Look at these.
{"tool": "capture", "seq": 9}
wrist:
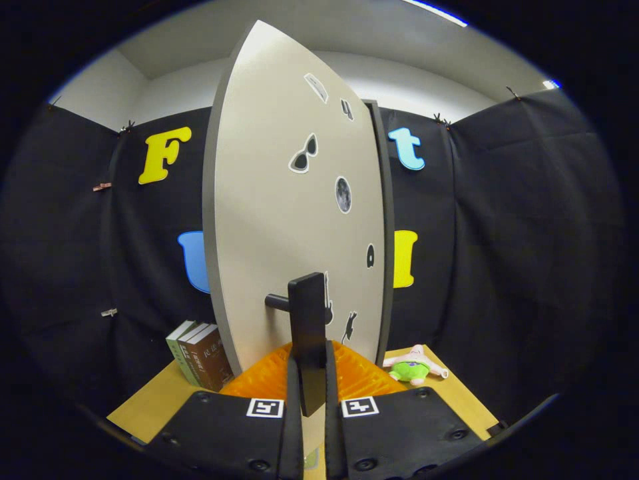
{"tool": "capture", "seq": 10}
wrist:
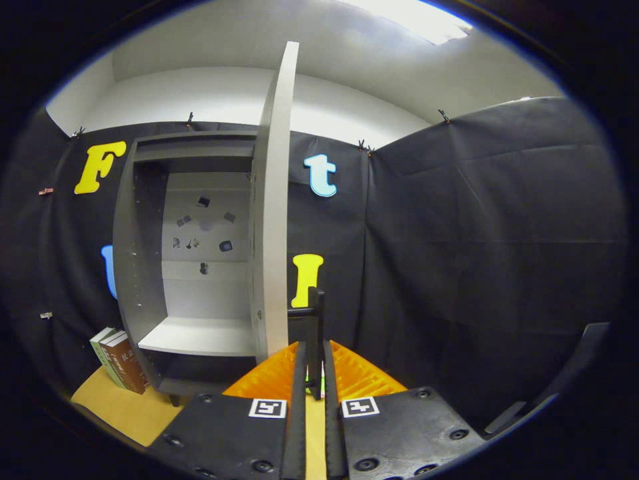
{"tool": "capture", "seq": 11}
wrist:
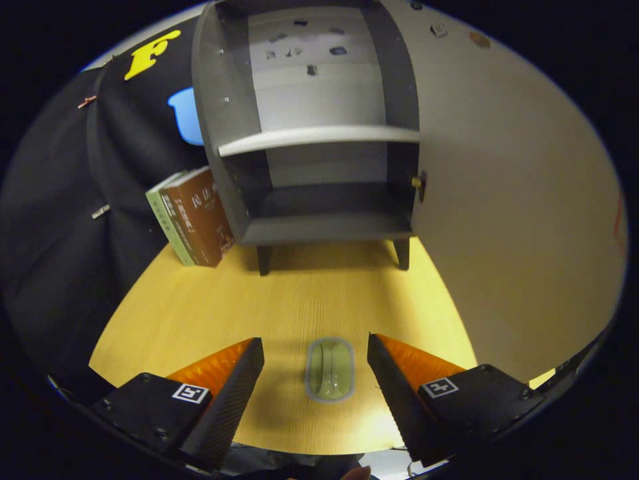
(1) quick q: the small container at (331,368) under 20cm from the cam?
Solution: No
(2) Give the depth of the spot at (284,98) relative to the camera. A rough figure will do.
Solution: 45cm
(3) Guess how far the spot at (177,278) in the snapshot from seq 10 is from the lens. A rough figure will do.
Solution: 64cm
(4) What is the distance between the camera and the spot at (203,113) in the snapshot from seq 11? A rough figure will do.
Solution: 26cm
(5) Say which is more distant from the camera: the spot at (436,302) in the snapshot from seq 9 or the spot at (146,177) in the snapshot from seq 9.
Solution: The spot at (436,302) in the snapshot from seq 9
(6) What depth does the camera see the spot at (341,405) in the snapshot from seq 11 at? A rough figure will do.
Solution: 26cm
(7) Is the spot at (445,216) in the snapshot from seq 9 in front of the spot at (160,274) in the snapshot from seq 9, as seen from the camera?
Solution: No
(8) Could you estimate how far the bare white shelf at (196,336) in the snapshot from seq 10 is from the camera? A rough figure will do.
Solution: 50cm
